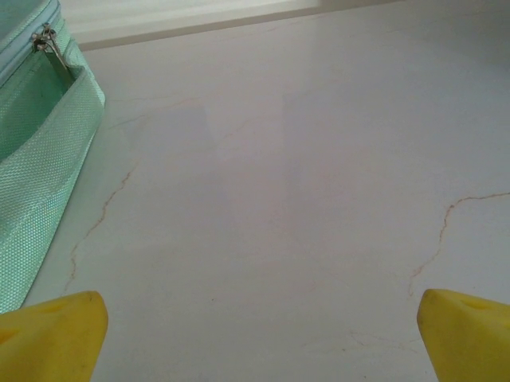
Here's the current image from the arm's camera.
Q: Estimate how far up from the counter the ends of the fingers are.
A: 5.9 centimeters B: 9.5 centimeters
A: A
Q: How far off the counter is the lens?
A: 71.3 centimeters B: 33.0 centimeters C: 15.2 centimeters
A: C
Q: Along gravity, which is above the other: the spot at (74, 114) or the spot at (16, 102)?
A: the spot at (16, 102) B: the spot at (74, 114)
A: A
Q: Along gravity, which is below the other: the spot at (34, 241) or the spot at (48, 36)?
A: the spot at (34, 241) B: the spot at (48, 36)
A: A
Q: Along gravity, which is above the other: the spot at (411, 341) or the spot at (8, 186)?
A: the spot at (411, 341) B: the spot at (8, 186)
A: B
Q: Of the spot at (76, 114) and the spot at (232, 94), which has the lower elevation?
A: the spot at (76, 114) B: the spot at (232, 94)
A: B
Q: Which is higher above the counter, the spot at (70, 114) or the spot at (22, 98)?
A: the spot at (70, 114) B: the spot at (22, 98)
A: B
